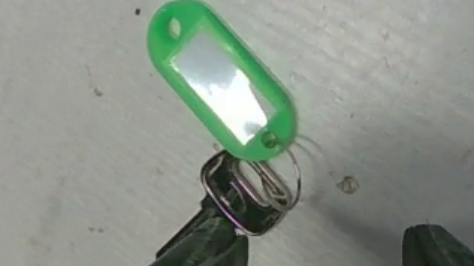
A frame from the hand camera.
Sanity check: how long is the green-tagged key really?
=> 49 millimetres
